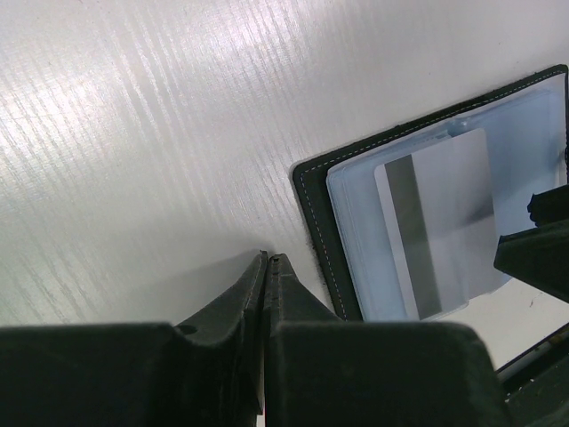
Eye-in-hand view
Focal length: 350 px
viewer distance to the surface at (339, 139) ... 14.8 centimeters.
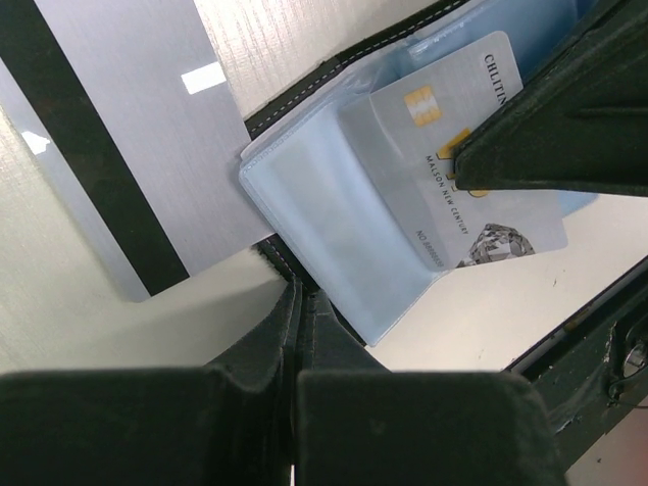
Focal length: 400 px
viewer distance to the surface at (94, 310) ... 12.0 centimeters.
